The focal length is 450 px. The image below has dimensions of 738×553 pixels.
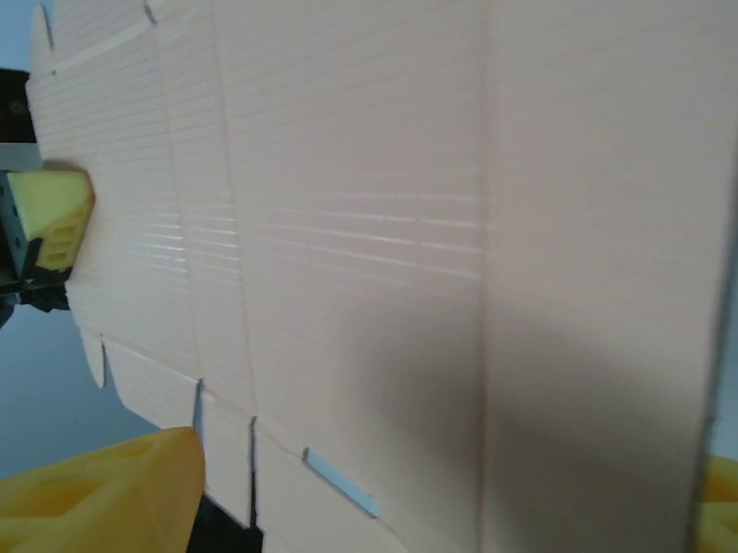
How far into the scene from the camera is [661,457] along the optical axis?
0.236 ft

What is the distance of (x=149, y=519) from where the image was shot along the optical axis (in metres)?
0.07

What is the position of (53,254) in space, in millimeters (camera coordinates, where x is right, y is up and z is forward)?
(-167, 11, 234)

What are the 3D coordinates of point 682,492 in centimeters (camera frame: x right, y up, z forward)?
(4.7, -3.3, 6.8)

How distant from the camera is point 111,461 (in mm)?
76

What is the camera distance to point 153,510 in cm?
7.5

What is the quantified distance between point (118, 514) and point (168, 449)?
16 millimetres

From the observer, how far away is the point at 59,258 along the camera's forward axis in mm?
240

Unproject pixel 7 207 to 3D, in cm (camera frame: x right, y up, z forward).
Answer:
(-18.0, 3.4, 22.0)

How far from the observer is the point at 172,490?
0.08 metres

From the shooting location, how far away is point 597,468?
0.250 feet

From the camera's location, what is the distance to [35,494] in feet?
0.23

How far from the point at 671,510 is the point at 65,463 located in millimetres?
94

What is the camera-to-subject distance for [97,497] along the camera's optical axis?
6.7 cm
